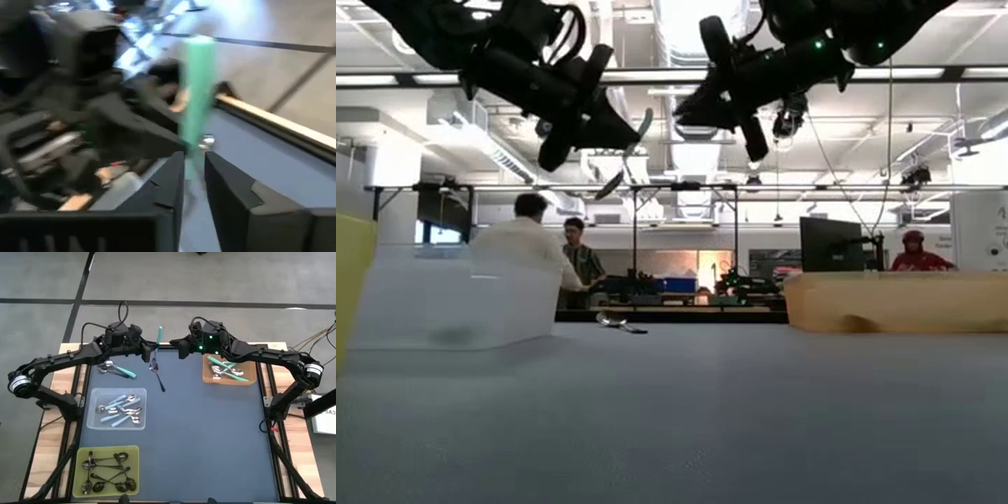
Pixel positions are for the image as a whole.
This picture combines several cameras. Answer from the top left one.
Input: Tell which is farther away: pixel <277, 211> or the teal handle located at <198, 83>. Format: JSON
Output: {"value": "teal handle located at <198, 83>"}
Input: Tell which is farther away: pixel <330, 200> or pixel <132, 108>. Format: JSON
Output: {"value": "pixel <330, 200>"}
Input: Tell which is farther away: pixel <80, 137> or pixel <207, 74>. Format: JSON
Output: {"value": "pixel <80, 137>"}
Input: Tell which is farther away: pixel <172, 152> or pixel <321, 18>. Format: JSON
Output: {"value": "pixel <321, 18>"}
Input: Estimate how far the teal handle located at <198, 83> lies from pixel <132, 108> in the physical scene. In cm, please. Format: JSON
Output: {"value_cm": 9.7}
Input: Now find how far pixel <80, 137> is from pixel <321, 18>. In cm, please. Format: JSON
Output: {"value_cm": 251.3}
Input: How far do you reckon pixel <330, 200> is from pixel <207, 74>? In cm, please. Format: JSON
Output: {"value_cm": 29.8}
